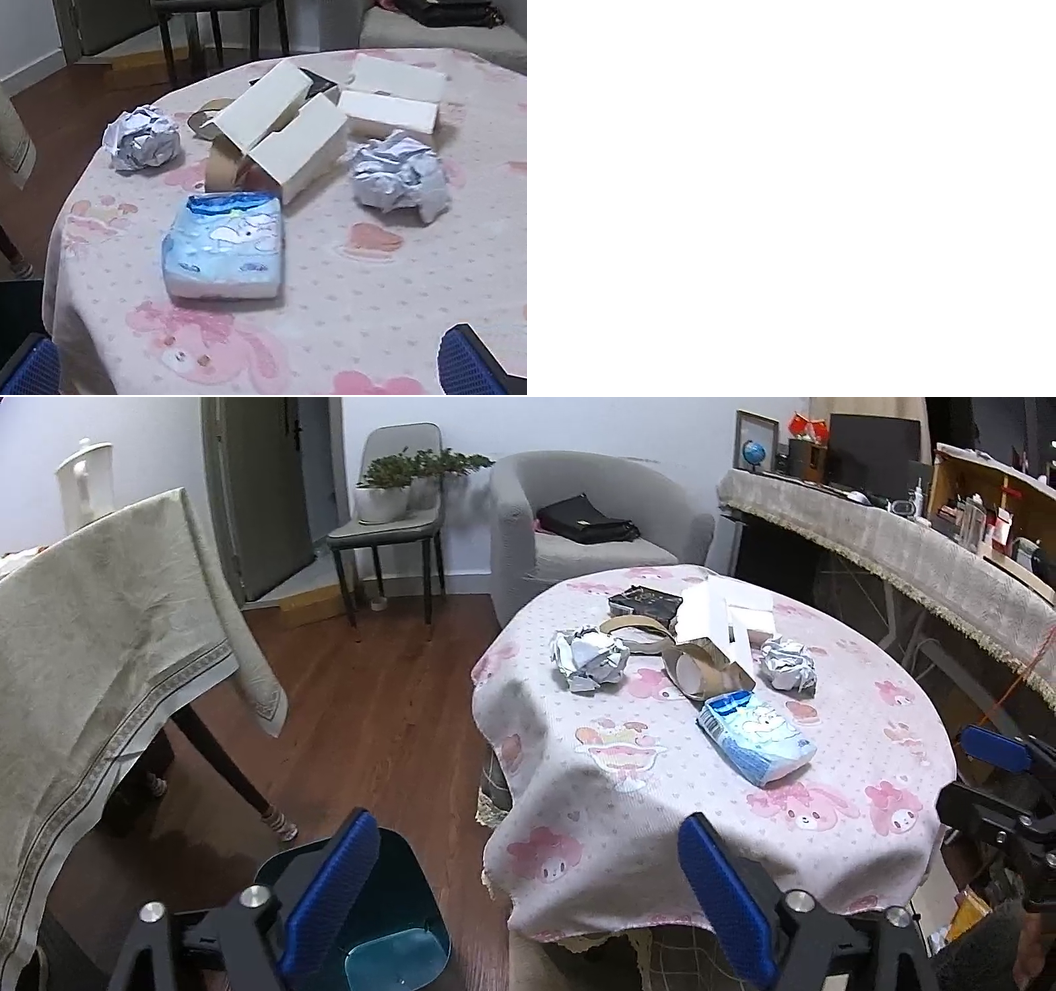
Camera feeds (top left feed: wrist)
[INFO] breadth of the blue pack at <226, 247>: 63 millimetres.
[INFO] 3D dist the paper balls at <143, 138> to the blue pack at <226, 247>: 125 millimetres.
